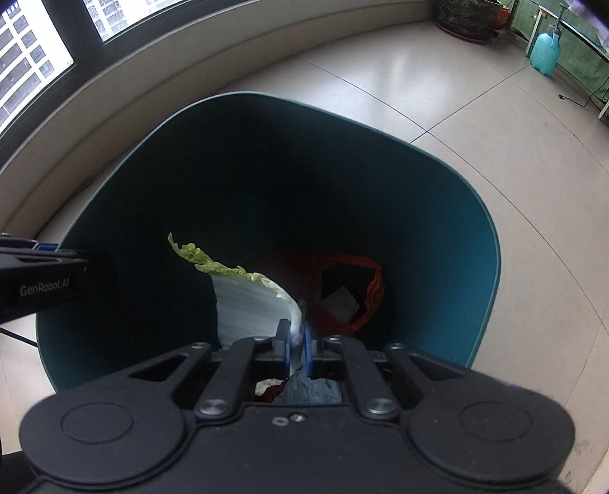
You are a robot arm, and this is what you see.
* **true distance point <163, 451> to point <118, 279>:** 21.7 cm
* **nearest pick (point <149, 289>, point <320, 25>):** Point <149, 289>
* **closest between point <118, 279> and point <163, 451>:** Point <163, 451>
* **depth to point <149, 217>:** 21.1 cm
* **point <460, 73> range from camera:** 62.6 cm
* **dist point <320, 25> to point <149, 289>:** 91.5 cm
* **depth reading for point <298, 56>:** 68.6 cm
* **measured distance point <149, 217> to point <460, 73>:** 91.5 cm
